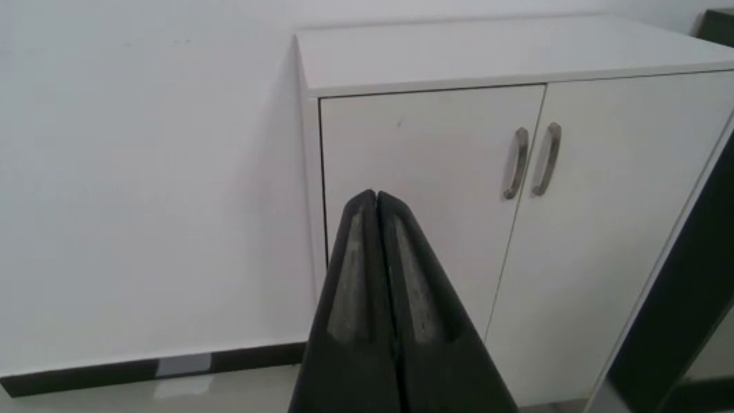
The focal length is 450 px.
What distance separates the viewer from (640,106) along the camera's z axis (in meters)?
0.492

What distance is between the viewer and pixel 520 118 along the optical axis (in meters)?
0.474

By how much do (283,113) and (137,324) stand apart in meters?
0.516

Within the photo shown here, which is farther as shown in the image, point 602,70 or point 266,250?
point 266,250

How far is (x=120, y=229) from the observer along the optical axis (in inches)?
28.16

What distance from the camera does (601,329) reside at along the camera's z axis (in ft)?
2.314

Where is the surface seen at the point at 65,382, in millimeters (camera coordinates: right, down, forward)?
(-619, 360, 863)

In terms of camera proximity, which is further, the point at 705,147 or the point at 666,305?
the point at 666,305

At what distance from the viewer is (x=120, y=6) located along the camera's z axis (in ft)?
1.799

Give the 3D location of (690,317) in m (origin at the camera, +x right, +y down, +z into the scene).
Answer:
(0.535, 0.185, 0.760)

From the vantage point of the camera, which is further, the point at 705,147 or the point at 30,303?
the point at 30,303

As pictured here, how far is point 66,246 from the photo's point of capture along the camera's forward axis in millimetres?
713

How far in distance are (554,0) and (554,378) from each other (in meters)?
0.589

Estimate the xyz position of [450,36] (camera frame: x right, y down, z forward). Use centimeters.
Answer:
(10.4, -21.2, 57.7)

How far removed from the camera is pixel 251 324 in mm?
890

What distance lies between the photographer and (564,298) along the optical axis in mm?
646

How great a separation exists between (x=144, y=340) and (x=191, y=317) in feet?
0.371

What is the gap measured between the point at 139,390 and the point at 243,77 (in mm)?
687

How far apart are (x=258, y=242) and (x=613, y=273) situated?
0.554 m

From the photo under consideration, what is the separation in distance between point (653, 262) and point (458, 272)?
0.284m

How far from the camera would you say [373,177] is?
479mm
